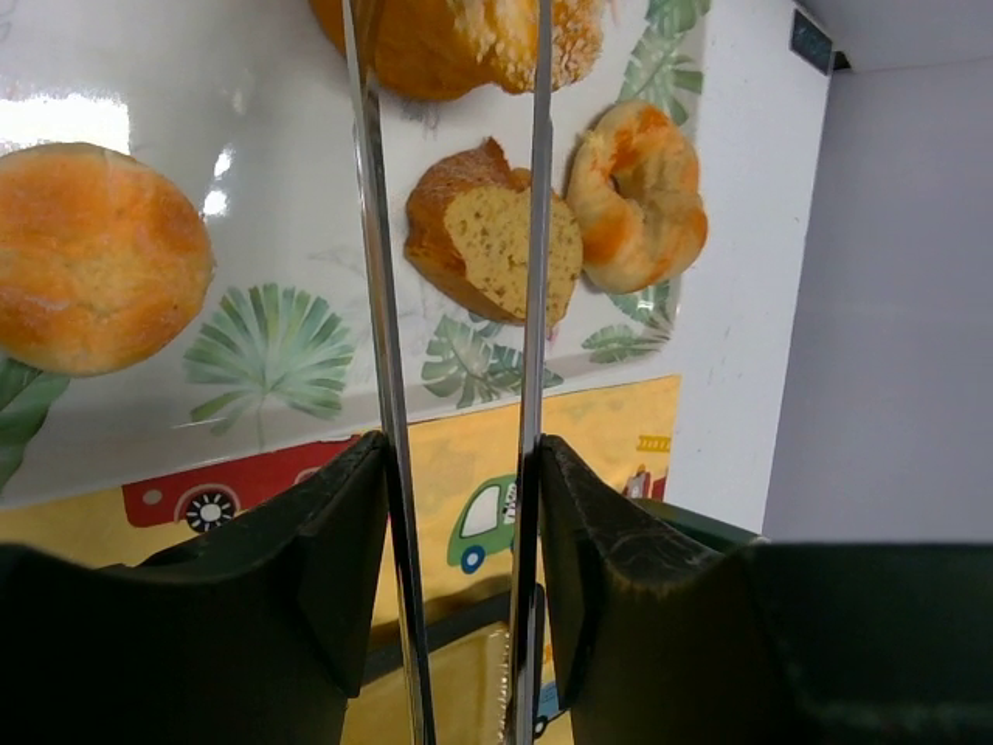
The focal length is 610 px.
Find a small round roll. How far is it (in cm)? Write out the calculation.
Location: (93, 256)
Endpoints: (107, 149), (107, 373)
Size in the image = 373 - 149 = 224 px
Physical size ≈ 6.5 cm
Depth = focal length * physical size / size in the image = 610 * 6.5 / 224 = 17.7 cm
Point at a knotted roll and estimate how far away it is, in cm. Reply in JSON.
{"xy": [636, 194], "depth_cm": 36.3}
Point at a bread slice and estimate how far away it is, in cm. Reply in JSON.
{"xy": [489, 233], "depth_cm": 28.6}
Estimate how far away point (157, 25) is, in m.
0.197
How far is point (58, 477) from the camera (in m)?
0.204
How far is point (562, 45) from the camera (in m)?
0.220
